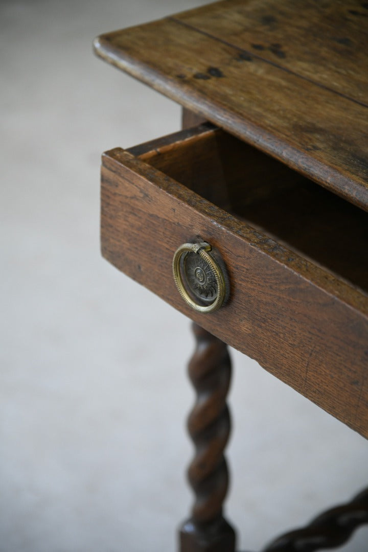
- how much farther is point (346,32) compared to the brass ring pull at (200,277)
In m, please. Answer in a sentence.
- It's 0.173 m deeper.
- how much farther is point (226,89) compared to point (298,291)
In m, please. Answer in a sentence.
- It's 0.138 m deeper.
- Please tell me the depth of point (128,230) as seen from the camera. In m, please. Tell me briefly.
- About 0.911 m from the camera.
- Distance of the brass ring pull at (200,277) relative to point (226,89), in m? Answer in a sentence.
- I'd say 0.164 m.
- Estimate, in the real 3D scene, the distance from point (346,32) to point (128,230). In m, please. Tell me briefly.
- ~0.277 m
